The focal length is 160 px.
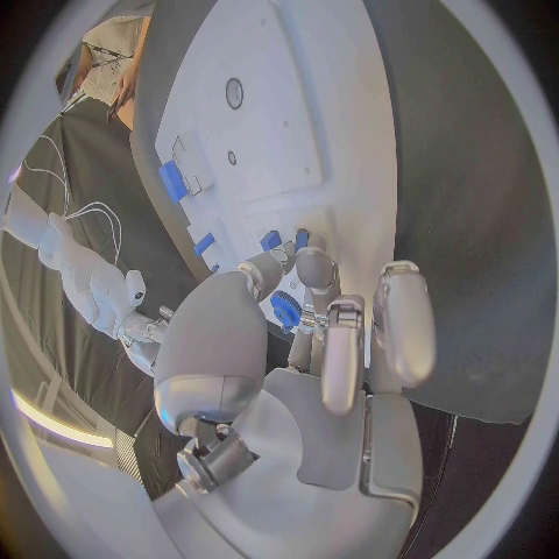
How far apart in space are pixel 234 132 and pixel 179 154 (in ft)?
0.362

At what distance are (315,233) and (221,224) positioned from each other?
16.5 cm

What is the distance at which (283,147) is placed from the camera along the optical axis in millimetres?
101

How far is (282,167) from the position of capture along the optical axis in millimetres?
112

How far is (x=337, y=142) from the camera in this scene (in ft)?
0.278

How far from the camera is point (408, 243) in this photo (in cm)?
9.5

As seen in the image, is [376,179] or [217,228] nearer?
[376,179]

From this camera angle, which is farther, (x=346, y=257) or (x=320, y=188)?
(x=346, y=257)

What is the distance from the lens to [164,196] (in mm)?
365

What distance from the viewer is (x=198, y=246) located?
237 mm

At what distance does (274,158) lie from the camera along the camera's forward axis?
0.366 feet

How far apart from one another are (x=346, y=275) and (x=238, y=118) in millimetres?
152

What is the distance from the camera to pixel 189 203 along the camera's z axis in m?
0.272

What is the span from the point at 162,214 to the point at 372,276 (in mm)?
680

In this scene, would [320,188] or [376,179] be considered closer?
[376,179]

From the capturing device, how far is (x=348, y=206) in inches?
4.18

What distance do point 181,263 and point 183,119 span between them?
1.134 meters

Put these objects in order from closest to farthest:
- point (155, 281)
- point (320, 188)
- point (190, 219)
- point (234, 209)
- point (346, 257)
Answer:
1. point (320, 188)
2. point (346, 257)
3. point (234, 209)
4. point (190, 219)
5. point (155, 281)

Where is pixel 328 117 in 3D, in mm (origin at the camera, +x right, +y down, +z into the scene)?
(30, -83, 78)

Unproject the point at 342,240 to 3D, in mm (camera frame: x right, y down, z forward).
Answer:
(52, -27, 126)

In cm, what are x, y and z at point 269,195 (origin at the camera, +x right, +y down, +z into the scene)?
(-1.1, -6.3, 13.8)

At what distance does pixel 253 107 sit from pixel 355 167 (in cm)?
8.5

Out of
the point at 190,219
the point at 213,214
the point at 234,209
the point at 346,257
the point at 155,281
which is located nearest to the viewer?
the point at 346,257
